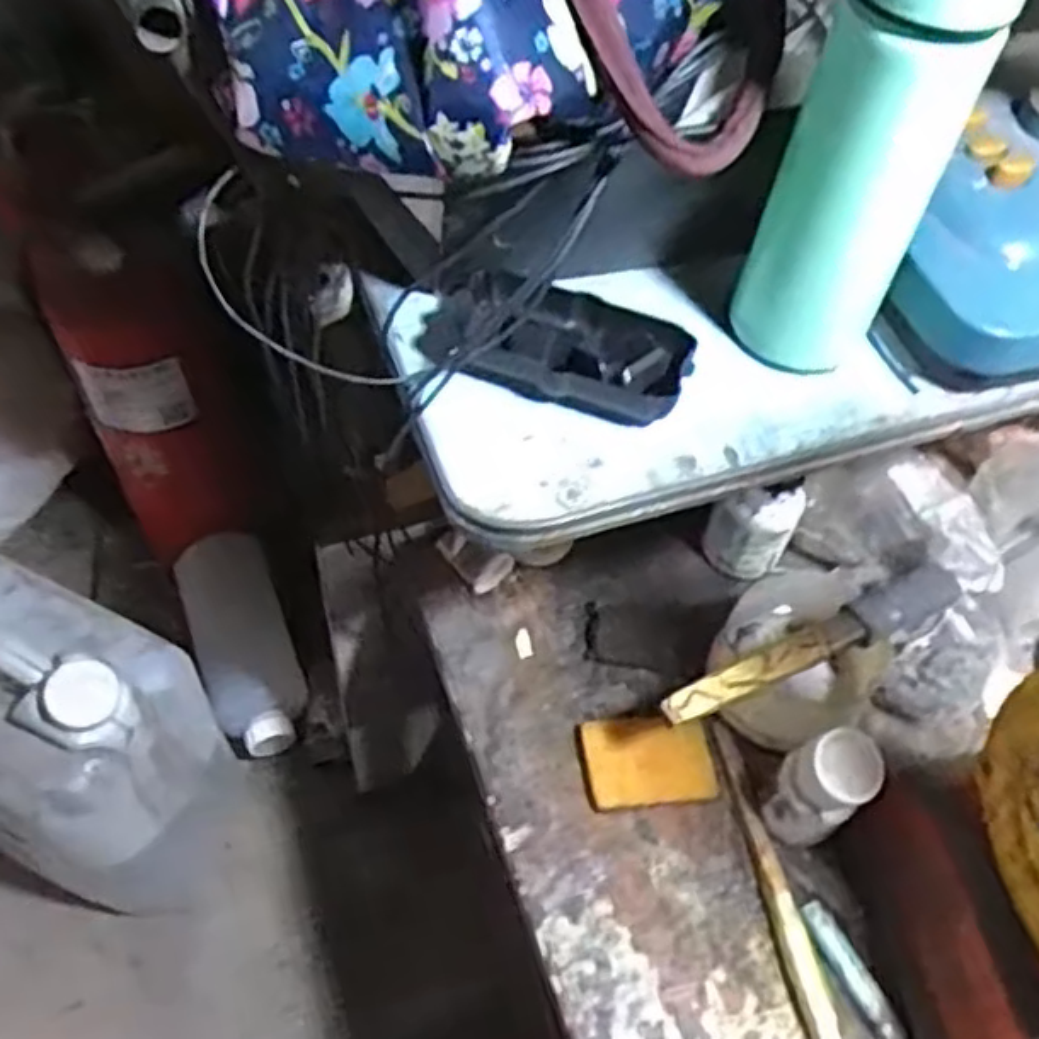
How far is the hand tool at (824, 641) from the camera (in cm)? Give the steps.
Edge pixels: (662, 708), (957, 580)
Physical size across the line of sight: about 17.6 cm
Apparent size = sqrt((957 - 662)^2 + (708 - 580)^2) = 322 px
Focal length: about 980 px
Depth = focal length * physical size / apparent size = 980 * 17.6 / 322 = 53.6 cm
